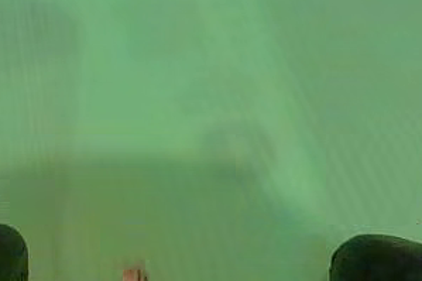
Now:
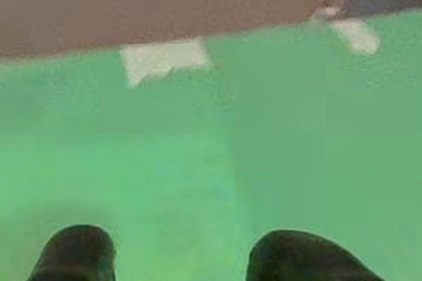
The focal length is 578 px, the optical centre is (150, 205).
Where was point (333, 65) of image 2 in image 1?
out of view
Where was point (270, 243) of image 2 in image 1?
on the gripper
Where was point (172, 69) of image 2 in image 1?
out of view
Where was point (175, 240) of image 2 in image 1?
[162, 38]
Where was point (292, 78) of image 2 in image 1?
out of view
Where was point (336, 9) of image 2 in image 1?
out of view
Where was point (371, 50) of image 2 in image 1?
out of view
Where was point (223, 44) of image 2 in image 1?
out of view
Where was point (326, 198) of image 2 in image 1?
out of view
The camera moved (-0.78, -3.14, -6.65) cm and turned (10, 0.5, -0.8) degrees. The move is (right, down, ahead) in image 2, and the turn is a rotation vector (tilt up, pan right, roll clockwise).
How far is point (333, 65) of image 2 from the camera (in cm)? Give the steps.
In image 1: out of view, so can't triangulate
Estimated depth ≈ 29.5 cm
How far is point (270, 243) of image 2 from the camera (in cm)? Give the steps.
In image 1: it moves with the camera, so can't triangulate
Estimated depth ≈ 10.0 cm
